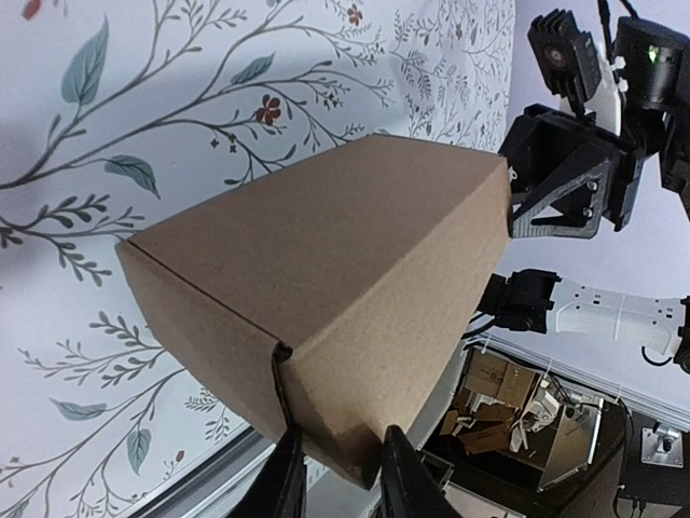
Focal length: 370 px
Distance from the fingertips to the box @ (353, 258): 52 millimetres.
